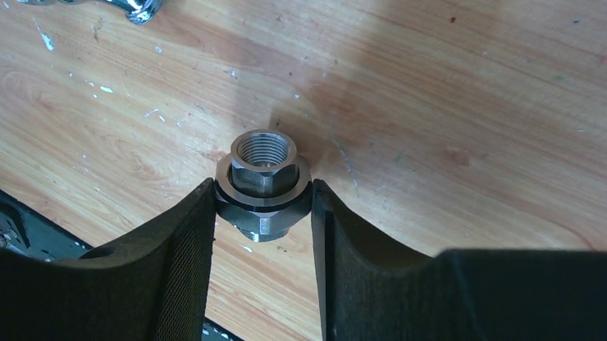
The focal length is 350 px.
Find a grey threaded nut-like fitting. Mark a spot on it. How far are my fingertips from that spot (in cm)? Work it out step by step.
Where the fingertips would meet: pixel (266, 188), depth ≈ 14.9 cm
Grey threaded nut-like fitting: pixel (262, 173), depth ≈ 12.7 cm
Forward = object depth - fingertip depth = 12.7 - 14.9 = -2.2 cm
Right of the fingertips ≈ 0.0 cm
Down from the fingertips ≈ -0.8 cm
Straight-line distance = √(forward² + right² + down²) = √((-2.2)² + 0.0² + (-0.8)²) = 2.3 cm
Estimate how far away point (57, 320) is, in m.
0.047
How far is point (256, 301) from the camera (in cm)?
25.7
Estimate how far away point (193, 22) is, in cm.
14.3
